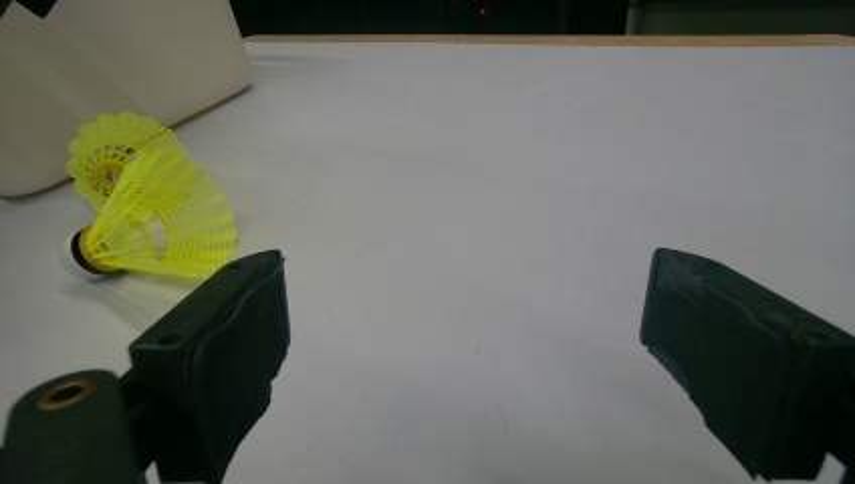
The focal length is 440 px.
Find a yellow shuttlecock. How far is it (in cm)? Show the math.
Pixel: (162, 230)
Opposite edges: (148, 270), (151, 147)
Apparent size = √((151 - 148)² + (270 - 147)²) = 123 px
True size ≈ 6.0 cm
Distance from the camera = focal length · true size / apparent size = 440 · 6.0 / 123 = 21.5 cm
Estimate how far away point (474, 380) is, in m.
0.15
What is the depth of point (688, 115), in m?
0.28
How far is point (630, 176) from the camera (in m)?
0.24
